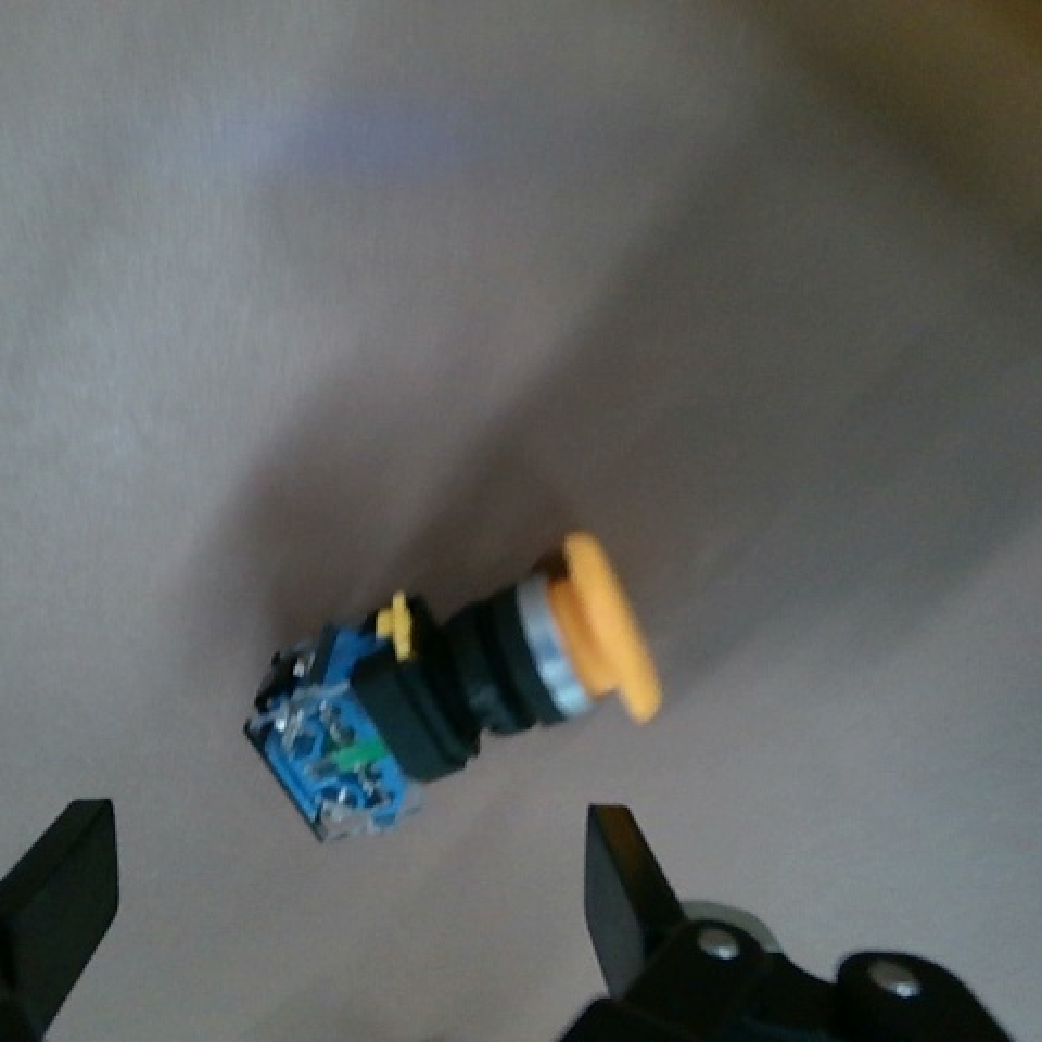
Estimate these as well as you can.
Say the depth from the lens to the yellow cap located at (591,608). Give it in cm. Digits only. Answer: 15.5
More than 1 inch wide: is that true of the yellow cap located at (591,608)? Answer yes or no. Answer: no
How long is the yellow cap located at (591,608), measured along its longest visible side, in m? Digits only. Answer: 0.035
